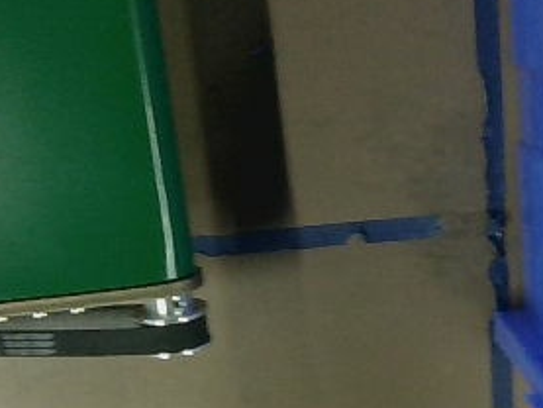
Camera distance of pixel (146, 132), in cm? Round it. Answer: 31cm.
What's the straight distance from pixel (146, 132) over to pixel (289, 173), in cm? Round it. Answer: 9cm.
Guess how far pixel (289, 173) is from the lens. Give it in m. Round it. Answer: 0.38m.
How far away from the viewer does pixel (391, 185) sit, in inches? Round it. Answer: 15in.
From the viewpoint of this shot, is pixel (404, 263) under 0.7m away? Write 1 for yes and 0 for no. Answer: 1
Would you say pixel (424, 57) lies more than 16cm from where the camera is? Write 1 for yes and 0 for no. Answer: 1
